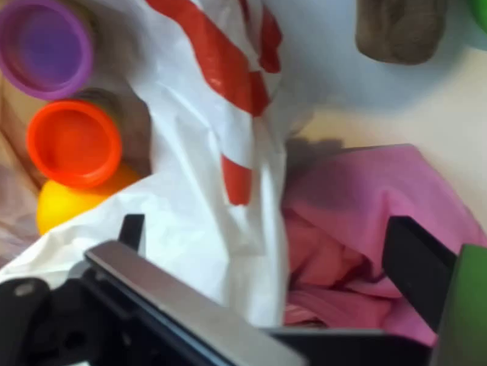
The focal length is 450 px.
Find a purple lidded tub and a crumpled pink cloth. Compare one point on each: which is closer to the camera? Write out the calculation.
Purple lidded tub: pixel (42, 47), depth: about 22.2 cm
Crumpled pink cloth: pixel (375, 190), depth: about 25.4 cm
Compare the depths: 22.2 < 25.4
Closer: purple lidded tub
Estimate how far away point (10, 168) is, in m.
0.296
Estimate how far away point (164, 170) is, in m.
0.235
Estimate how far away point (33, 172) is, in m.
0.298
